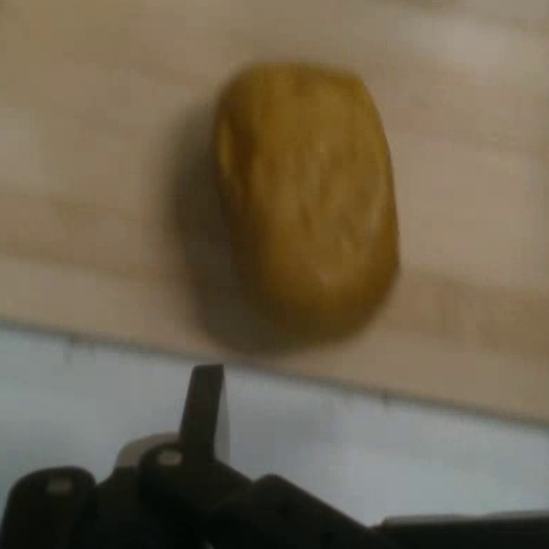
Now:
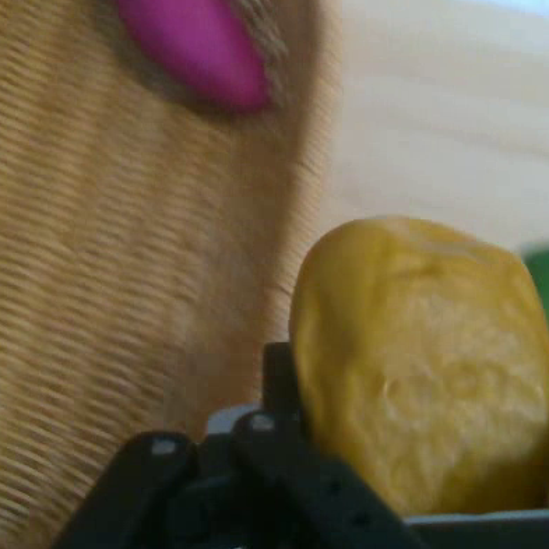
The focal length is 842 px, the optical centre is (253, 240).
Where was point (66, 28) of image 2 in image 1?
out of view
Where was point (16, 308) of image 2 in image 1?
out of view
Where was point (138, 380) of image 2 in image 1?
out of view
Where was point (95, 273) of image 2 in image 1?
out of view
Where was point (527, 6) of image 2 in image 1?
out of view
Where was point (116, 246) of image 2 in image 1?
out of view
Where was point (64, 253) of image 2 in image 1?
out of view
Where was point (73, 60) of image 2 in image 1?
out of view
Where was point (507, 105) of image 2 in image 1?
out of view
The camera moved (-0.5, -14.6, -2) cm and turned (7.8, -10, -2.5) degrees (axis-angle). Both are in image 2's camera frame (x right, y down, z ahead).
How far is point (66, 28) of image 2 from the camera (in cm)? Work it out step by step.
Match in image 1: out of view, so can't triangulate
Estimated depth ≈ 39.3 cm
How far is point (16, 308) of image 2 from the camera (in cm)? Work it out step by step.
Match in image 1: out of view, so can't triangulate
Estimated depth ≈ 35.6 cm
